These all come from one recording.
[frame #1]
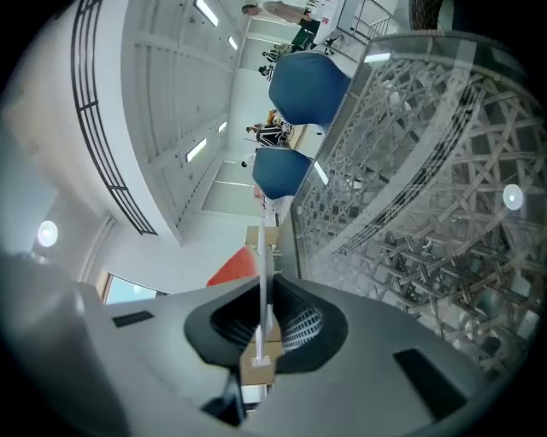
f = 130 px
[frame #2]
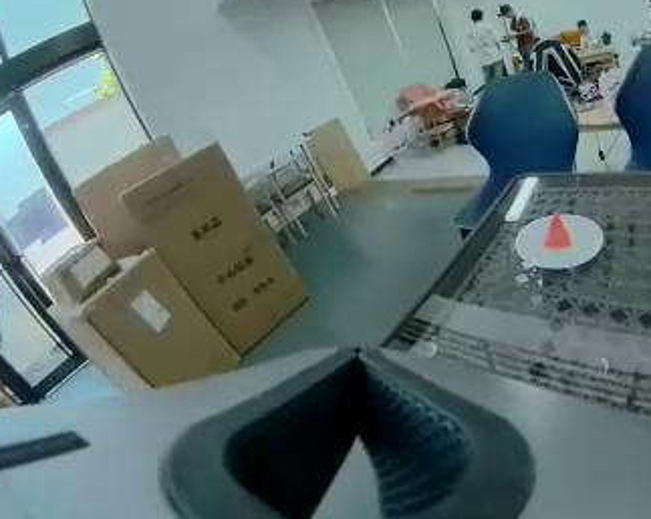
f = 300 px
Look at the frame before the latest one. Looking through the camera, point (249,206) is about 4.39 m away.
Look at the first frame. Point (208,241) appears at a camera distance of 3.17 m.
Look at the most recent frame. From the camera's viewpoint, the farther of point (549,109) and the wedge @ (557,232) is point (549,109).
